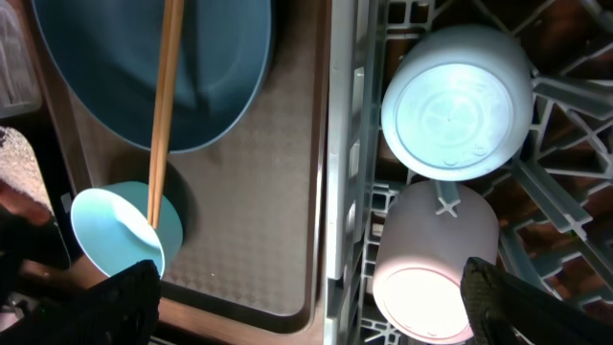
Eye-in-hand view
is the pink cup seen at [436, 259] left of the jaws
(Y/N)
N.

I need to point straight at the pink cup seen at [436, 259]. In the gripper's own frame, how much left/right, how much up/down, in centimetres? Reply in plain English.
In the tool frame, pointing the fingers straight at the pink cup seen at [436, 259] calls for a shift of 6.7 centimeters to the right and 3.4 centimeters down.

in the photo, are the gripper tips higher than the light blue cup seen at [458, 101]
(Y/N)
N.

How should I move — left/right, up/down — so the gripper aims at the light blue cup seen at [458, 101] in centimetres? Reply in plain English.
Go 6.1 centimeters to the right and 4.6 centimeters up.

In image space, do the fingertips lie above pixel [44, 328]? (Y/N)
Y.

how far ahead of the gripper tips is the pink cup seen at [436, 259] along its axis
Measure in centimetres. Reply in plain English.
It's 5.2 centimeters.

